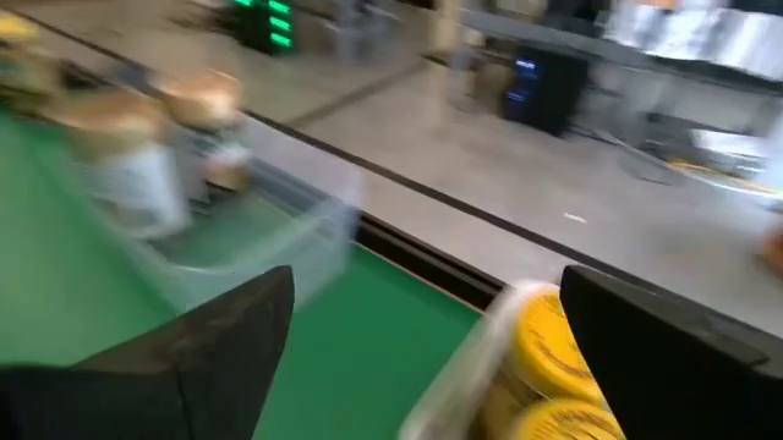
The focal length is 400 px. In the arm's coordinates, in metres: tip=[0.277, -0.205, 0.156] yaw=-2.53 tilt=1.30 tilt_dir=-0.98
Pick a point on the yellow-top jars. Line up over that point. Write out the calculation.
Yellow-top jars: pixel (547, 355)
Going straight down, the gripper lands: below the image
Gap right in the image ~ 0.055 m
Gap up in the image ~ 0.015 m
Image right, in the arm's axes = (cos(yaw), sin(yaw)) = (cos(-2.53), sin(-2.53)) = (-0.819, -0.574)
Image up, in the arm's axes = (-sin(yaw), cos(yaw)) = (0.574, -0.819)
Move = gap right * image right + gap up * image up = 0.055 * (-0.819, -0.574) + 0.015 * (0.574, -0.819) = (-0.036, -0.044) m
New position = tip + move = (0.277, -0.205) + (-0.036, -0.044) = (0.241, -0.249) m
Length of the move = sqrt((-0.036)**2 + (-0.044)**2) = 0.057 m
Already lined up (within 0.02 m)? 0.057 >= 0.02, so no
